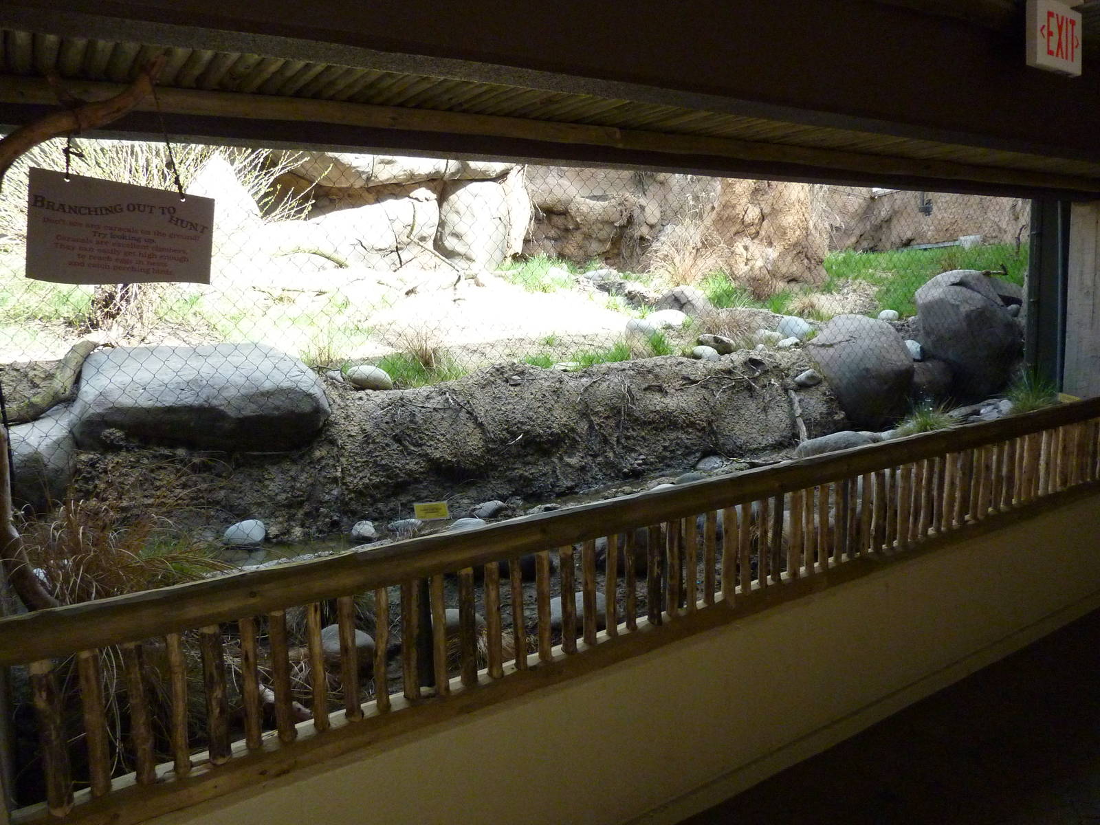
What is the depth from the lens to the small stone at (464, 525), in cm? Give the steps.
Edges: (448, 526), (486, 522)
Real size parallel to the image plane: about 23.1 cm
Size in the image = sqrt((486 - 448)^2 + (526 - 522)^2) = 38 px
Focal length: about 790 px
Depth = focal length * real size / size in the image = 790 * 23.1 / 38 = 480.2 cm
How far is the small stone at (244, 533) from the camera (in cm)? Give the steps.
Edges: (222, 535), (266, 533)
Real size parallel to the image plane: about 22.0 cm
Size in the image = sqrt((266 - 222)^2 + (535 - 533)^2) = 44 px
Depth = focal length * real size / size in the image = 790 * 22.0 / 44 = 395.0 cm
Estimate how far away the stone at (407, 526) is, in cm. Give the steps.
Edges: (388, 530), (423, 523)
Real size parallel to the image plane: about 18.5 cm
Size in the image = sqrt((423 - 388)^2 + (530 - 523)^2) = 36 px
Depth = focal length * real size / size in the image = 790 * 18.5 / 36 = 406.0 cm
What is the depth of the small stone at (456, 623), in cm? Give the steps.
Edges: (444, 622), (485, 622)
Real size parallel to the image plane: about 13.9 cm
Size in the image = 485 - 444 = 41 px
Depth = focal length * real size / size in the image = 790 * 13.9 / 41 = 267.8 cm
